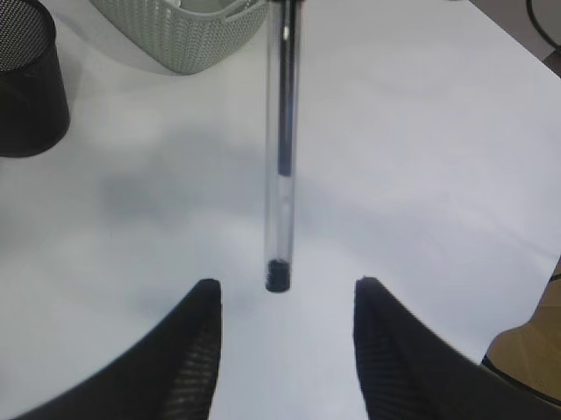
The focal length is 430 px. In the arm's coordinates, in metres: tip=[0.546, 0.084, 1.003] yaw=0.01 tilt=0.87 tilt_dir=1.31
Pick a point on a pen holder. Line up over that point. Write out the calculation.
Pen holder: at (189, 35)
Where the gripper would land: (188, 371)
Error right in the image ≈ -0.032 m
Error up in the image ≈ 0.274 m
Image right, in the arm's axes = (cos(yaw), sin(yaw)) = (cos(0.01), sin(0.01)) = (1.000, 0.010)
Image up, in the arm's axes = (-sin(yaw), cos(yaw)) = (-0.010, 1.000)
Move = error right * image right + error up * image up = -0.032 * (1.000, 0.010) + 0.274 * (-0.010, 1.000) = (-0.035, 0.274) m
Goal = tip + move = (0.546, 0.084) + (-0.035, 0.274) = (0.511, 0.358) m
Length of the move = sqrt((-0.035)^2 + 0.274^2) = 0.276 m
Already lined up (within 0.02 m)? 0.276 >= 0.02, so no
